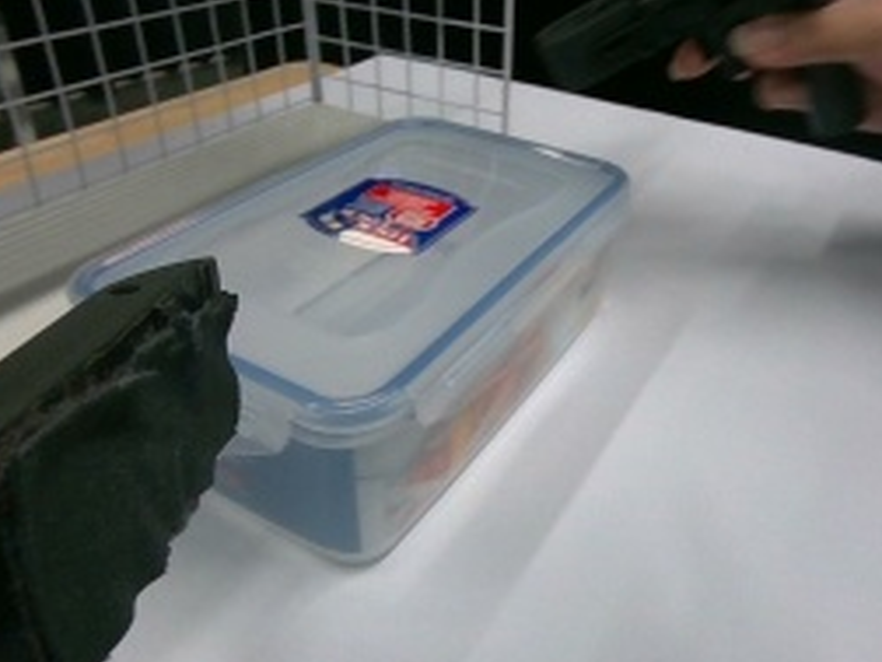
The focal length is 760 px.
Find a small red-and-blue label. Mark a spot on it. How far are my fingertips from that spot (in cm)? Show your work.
Where the fingertips would meet: at (586, 317), depth ≈ 11.4 cm
Small red-and-blue label: at (386, 215), depth ≈ 28.0 cm
Ahead = object depth − fingertip depth = 28.0 − 11.4 = 16.6 cm
Right of the fingertips ≈ -5.9 cm
Down from the fingertips ≈ -2.6 cm
Distance = √(ahead² + right² + down²) = √(16.6² + (-5.9)² + (-2.6)²) = 17.8 cm
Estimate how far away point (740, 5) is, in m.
0.290
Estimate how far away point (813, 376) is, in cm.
32.2
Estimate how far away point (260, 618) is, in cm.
21.4
